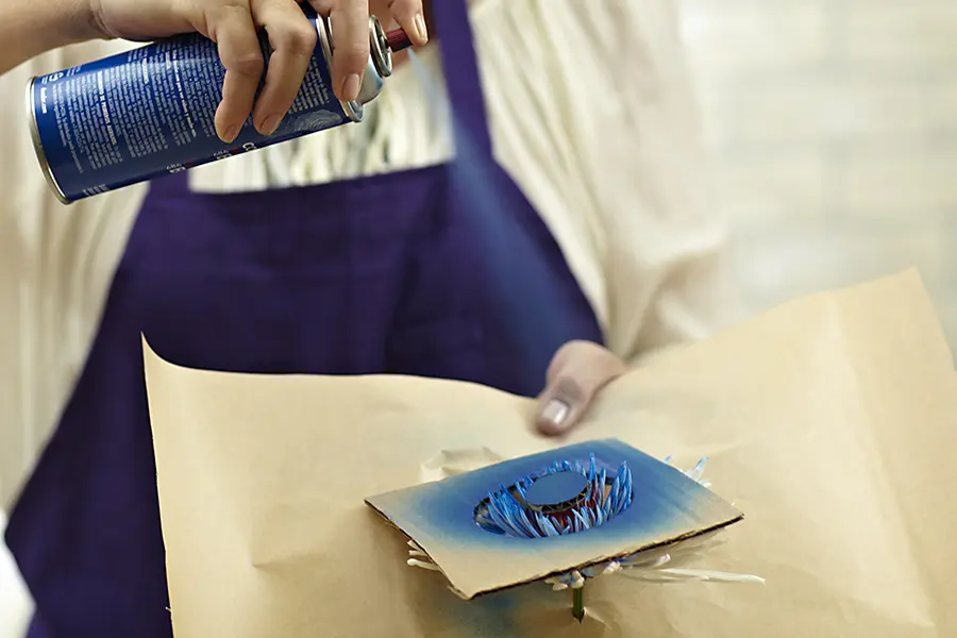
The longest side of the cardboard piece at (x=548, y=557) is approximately 17.1 centimetres.
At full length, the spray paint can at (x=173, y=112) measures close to 19.7 centimetres.
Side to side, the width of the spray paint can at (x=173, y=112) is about 6.7 centimetres.
